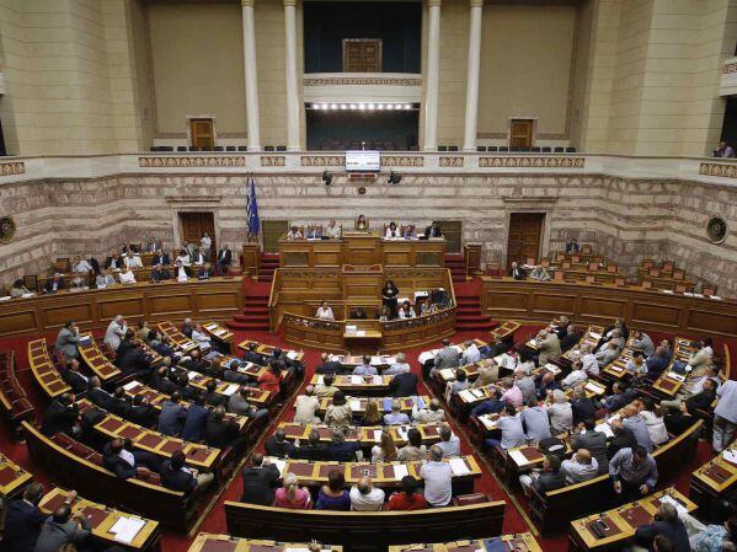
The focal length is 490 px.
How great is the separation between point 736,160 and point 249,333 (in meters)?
14.4

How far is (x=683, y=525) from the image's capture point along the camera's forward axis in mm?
5429

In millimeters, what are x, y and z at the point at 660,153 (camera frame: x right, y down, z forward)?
(9479, -3997, 16164)

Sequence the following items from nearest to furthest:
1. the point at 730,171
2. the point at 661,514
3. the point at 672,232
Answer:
the point at 661,514, the point at 730,171, the point at 672,232

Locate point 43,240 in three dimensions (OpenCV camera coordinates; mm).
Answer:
(-10417, -1140, 15760)

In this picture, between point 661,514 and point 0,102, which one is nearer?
point 661,514

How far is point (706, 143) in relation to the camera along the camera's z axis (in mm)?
15297

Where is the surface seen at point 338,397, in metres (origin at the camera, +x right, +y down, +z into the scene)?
(-0.50, 2.06, 8.36)

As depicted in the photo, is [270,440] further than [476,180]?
No

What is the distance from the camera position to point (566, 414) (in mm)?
8083

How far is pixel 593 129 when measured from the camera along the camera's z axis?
60.7ft

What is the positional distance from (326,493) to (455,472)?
1.85 metres

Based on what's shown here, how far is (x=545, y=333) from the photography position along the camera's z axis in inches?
458

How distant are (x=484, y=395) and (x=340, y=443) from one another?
3.15m

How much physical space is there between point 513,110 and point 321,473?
58.9 feet

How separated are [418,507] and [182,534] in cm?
329

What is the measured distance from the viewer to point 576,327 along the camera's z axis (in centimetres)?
1466

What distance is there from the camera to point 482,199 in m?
18.5

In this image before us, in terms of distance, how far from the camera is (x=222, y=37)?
19.8 m

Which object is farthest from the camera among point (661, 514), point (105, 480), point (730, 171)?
point (730, 171)

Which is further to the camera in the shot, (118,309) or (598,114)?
(598,114)

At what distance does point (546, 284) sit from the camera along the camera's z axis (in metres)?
15.1

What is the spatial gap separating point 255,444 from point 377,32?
18.0 metres
